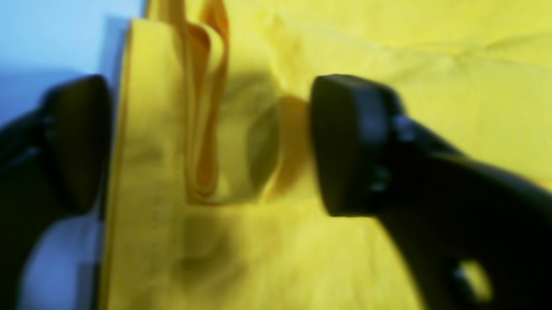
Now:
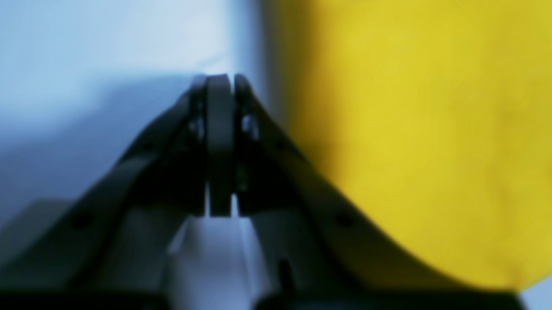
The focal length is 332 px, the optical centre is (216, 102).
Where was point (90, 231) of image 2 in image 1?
on the gripper
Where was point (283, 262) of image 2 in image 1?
on the gripper
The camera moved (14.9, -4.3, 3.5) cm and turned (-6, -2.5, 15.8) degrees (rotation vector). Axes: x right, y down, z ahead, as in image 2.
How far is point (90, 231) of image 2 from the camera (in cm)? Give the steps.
Same point in image 1: it moves with the camera, so can't triangulate
Depth by eye ≈ 6.0 cm
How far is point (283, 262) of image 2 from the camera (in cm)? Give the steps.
Same point in image 1: it moves with the camera, so can't triangulate
Depth by eye ≈ 7.8 cm
